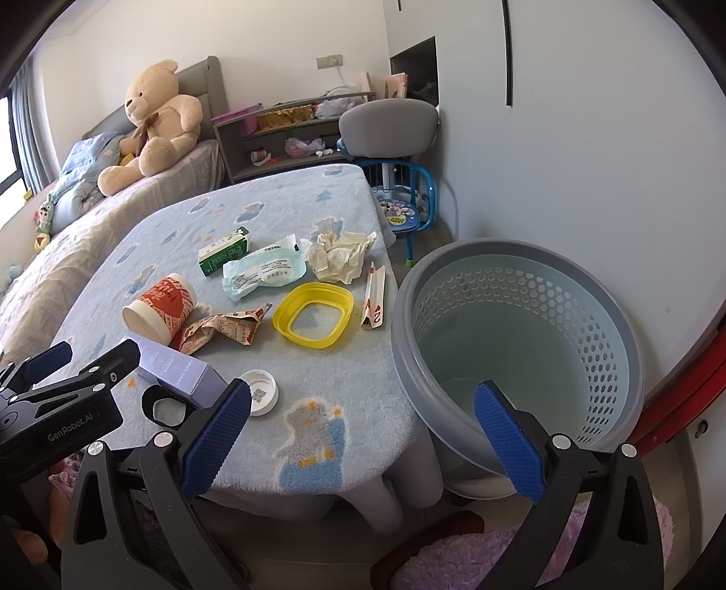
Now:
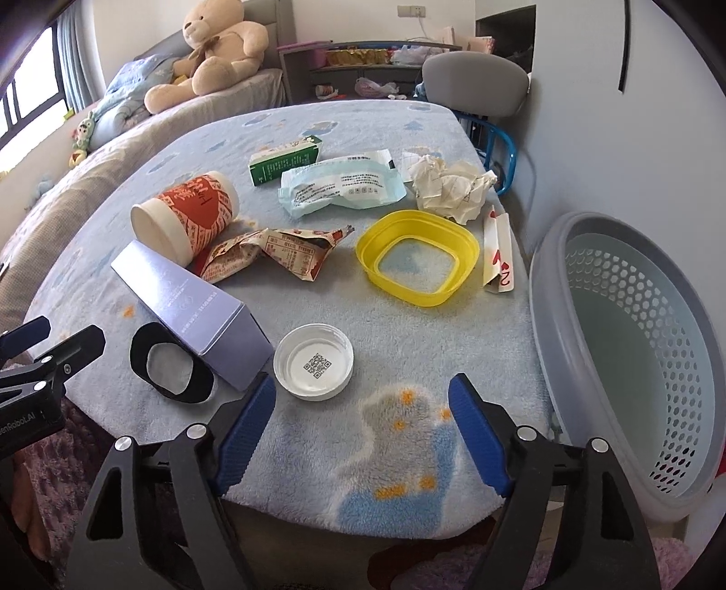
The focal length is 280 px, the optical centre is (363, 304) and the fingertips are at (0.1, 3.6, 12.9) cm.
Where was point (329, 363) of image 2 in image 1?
[265, 392]
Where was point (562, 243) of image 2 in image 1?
[412, 285]
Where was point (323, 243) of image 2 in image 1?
[252, 319]
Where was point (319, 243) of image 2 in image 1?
[250, 319]
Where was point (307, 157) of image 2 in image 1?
[240, 248]
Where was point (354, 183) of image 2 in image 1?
[270, 270]
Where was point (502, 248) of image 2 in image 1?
[374, 296]
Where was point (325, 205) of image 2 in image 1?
[254, 288]
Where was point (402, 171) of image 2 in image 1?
[303, 253]
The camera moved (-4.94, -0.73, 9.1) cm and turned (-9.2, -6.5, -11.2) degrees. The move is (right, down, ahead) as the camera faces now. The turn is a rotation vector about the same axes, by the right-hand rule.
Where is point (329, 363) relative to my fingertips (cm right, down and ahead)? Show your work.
Same point in image 1: (265, 392)
Lens distortion: too large to triangulate
Depth by eye ≈ 14.2 cm
Right of the camera = (x - centre x) * depth / focal length = (329 - 363) * 14.2 / 280 = -1.7 cm
Down from the camera = (y - centre y) * depth / focal length = (363 - 304) * 14.2 / 280 = 3.0 cm
From the fingertips = (right, down, depth) - fingertips = (-1.7, 3.0, 14.2) - (0.1, 3.6, 12.9) = (-1.8, -0.6, 1.3) cm
Between the fingers? maybe
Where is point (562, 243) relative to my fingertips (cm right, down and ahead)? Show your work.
Same point in image 1: (412, 285)
Lens distortion: too large to triangulate
Depth by eye ≈ 14.2 cm
Right of the camera ≈ 12.7 cm
Down from the camera ≈ -3.9 cm
From the fingertips = (right, down, depth) - fingertips = (12.7, -3.9, 14.2) - (0.1, 3.6, 12.9) = (12.6, -7.5, 1.3) cm
Between the fingers? no
